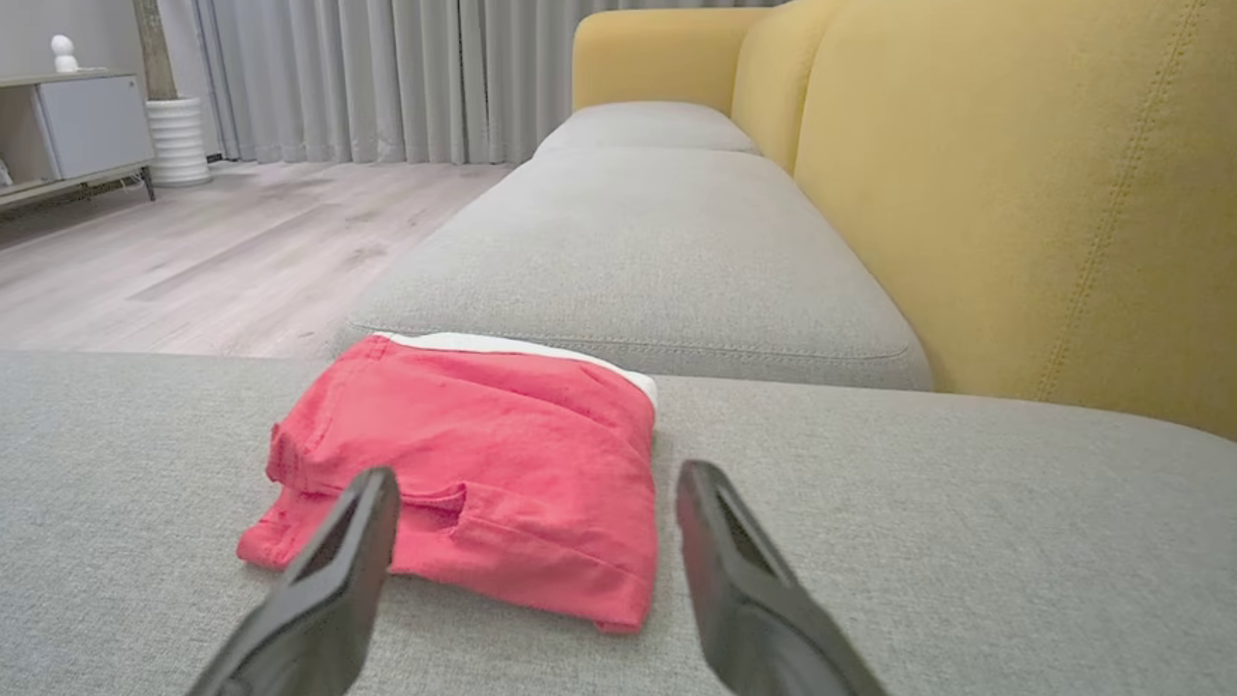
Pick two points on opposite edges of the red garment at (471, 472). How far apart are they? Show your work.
Actual span ≈ 14.7 cm
Endpoints: (273, 434), (653, 507)
Span in pixels = √((653 − 273)² + (507 − 434)²) = 387 px
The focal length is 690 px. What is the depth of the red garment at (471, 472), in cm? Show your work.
Distance = focal length × actual span / span in pixels = 690 × 14.7 / 387 = 26.2 cm
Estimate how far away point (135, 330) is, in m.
1.573
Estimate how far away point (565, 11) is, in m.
3.270
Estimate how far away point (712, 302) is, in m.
0.621
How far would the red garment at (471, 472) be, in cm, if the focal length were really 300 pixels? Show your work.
Distance = focal length × actual span / span in pixels = 300 × 14.7 / 387 = 11.4 cm
